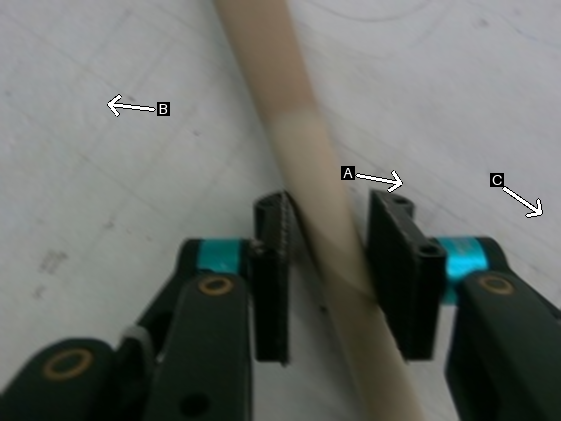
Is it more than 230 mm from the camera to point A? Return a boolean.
false
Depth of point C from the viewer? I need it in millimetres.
101
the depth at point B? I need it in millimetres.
120
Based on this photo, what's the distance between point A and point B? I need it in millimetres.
92
